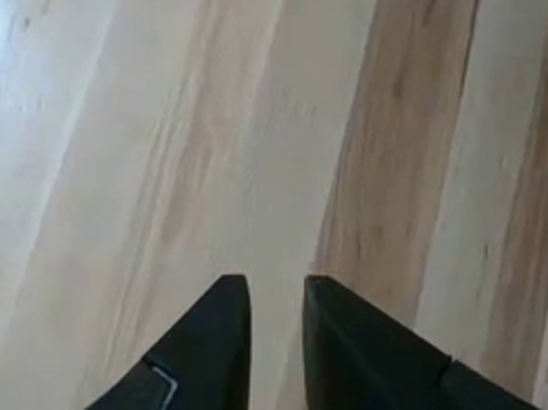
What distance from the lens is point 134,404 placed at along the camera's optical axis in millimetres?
64

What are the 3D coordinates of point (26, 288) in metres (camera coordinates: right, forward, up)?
(-0.116, 0.308, -0.039)

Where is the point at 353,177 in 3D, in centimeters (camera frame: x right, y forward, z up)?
(3.2, 28.1, 1.1)

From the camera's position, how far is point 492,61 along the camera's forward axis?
0.279m

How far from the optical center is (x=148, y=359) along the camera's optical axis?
7.5cm

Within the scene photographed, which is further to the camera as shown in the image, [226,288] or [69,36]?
[69,36]

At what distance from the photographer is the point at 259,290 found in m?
0.277

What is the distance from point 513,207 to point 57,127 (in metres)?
0.214

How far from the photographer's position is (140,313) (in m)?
0.288

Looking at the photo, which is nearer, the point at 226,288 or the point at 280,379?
the point at 226,288

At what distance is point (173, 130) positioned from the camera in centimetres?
31.2

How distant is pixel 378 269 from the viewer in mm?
267

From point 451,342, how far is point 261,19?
16.7 centimetres

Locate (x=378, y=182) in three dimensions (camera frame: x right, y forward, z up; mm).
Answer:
(42, 278, 9)

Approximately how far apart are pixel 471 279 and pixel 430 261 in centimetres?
1.6

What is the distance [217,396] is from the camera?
6.7 cm

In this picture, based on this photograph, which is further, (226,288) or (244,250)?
(244,250)

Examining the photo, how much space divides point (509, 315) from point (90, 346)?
0.171 metres

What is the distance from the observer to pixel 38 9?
1.177ft

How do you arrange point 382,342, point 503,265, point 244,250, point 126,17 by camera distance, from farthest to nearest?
point 126,17 → point 244,250 → point 503,265 → point 382,342

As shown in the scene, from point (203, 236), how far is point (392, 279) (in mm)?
82

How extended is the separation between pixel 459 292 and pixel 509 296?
0.68 inches

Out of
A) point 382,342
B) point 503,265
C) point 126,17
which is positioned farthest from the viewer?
point 126,17
